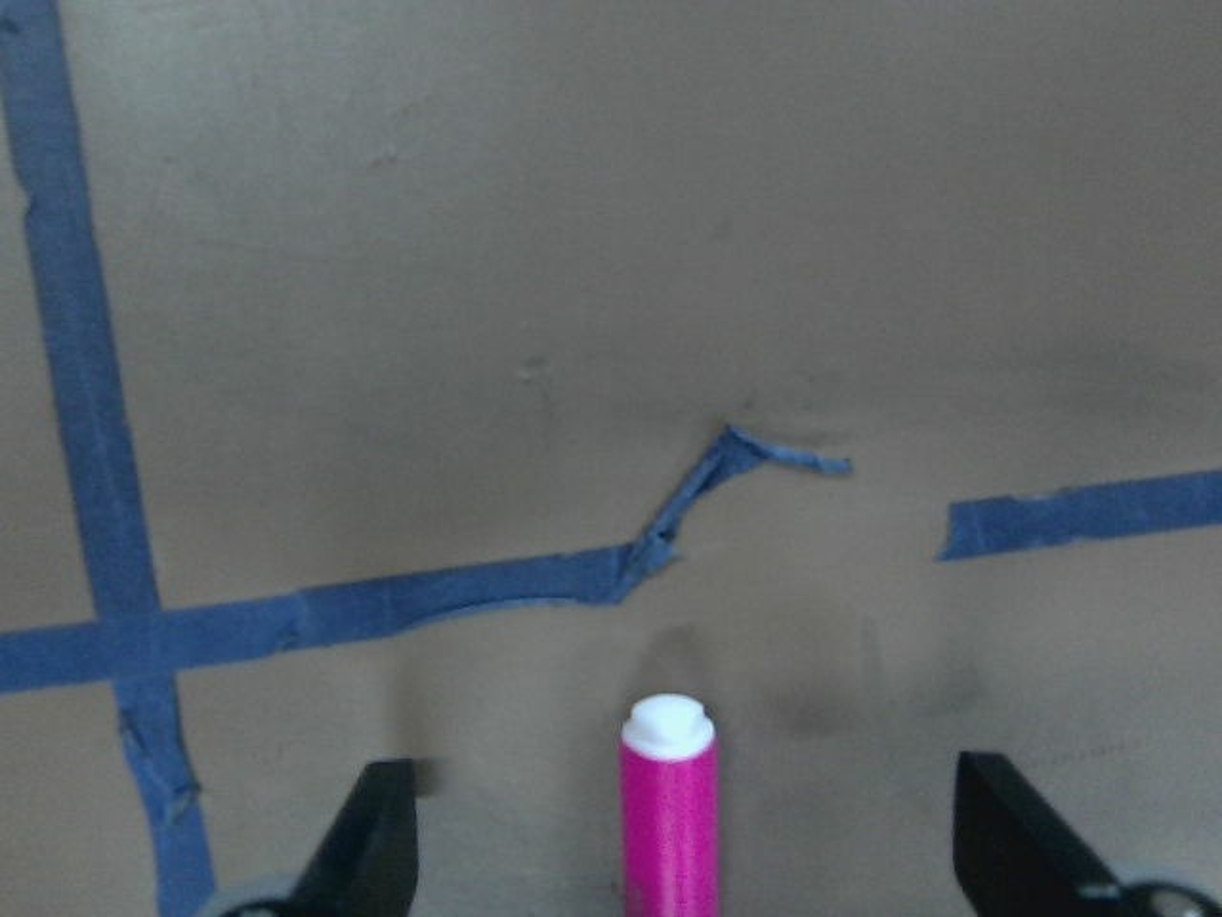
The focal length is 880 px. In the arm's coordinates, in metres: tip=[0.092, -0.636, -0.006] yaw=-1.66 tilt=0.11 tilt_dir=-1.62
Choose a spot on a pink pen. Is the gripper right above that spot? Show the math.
Pink pen: pixel (669, 810)
Where the gripper would land: (681, 784)
Error right in the picture ~ -0.005 m
Error up in the picture ~ 0.004 m
Picture right, in the arm's axes = (cos(yaw), sin(yaw)) = (cos(-1.66), sin(-1.66)) = (-0.089, -0.996)
Picture up, in the arm's axes = (-sin(yaw), cos(yaw)) = (0.996, -0.089)
Move = error right * picture right + error up * picture up = -0.005 * (-0.089, -0.996) + 0.004 * (0.996, -0.089) = (0.004, 0.005) m
New position = tip + move = (0.092, -0.636) + (0.004, 0.005) = (0.096, -0.631) m
Length of the move = sqrt(0.004**2 + 0.005**2) = 0.006 m
Lined up (within 0.02 m)? 0.006 < 0.02, so yes
